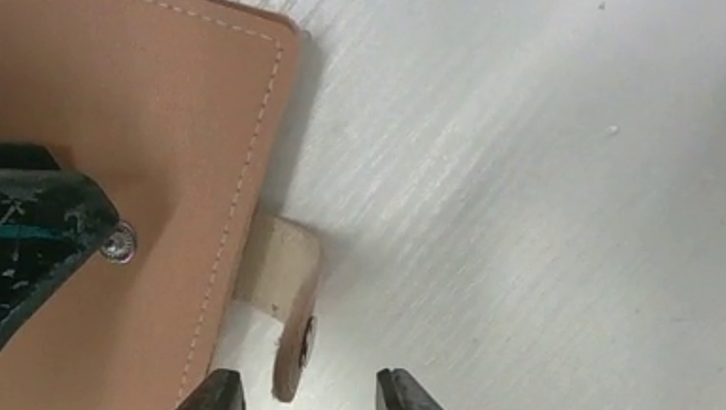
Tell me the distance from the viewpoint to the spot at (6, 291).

around 0.134 meters

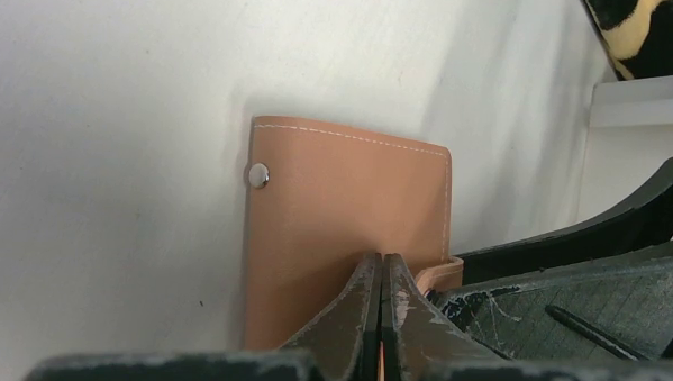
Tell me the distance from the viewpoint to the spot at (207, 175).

around 0.130 meters

